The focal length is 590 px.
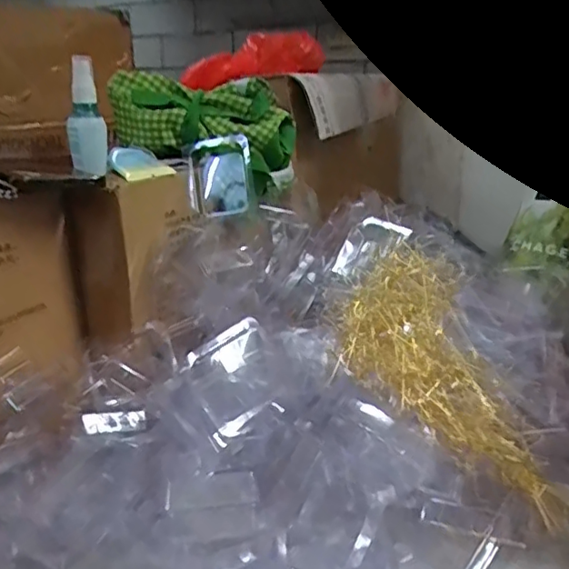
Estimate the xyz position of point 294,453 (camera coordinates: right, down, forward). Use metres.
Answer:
(0.009, 0.143, 0.501)

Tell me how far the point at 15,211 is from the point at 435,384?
0.419 meters

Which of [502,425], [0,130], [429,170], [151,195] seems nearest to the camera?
[502,425]

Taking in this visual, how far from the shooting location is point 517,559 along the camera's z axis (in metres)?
0.461

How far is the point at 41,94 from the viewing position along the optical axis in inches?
30.47

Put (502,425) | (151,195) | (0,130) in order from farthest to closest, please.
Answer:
(0,130) → (151,195) → (502,425)

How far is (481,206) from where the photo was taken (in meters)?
1.043

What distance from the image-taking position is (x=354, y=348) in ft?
1.599

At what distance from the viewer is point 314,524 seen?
484mm

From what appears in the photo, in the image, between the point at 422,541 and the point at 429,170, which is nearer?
the point at 422,541

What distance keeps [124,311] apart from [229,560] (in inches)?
11.15

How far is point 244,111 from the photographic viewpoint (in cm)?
70.6

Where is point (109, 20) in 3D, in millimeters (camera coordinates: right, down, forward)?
(-234, -353, 788)

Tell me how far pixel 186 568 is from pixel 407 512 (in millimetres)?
182

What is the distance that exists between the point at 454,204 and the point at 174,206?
58.4 cm

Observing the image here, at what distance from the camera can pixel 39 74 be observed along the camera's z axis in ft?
2.448

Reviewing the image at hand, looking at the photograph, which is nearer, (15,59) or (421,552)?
(421,552)

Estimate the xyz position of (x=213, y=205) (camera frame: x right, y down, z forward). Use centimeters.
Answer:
(-8.4, -9.3, 69.8)

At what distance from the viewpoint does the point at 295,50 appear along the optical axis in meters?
0.825

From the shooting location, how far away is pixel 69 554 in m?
0.480

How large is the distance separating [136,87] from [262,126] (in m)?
0.157

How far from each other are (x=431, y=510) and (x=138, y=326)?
0.347 metres

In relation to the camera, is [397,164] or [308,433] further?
[397,164]
